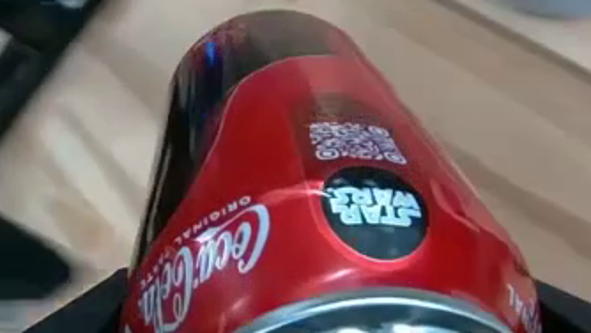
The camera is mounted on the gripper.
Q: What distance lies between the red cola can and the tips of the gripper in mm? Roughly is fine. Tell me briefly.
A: It's 47 mm.
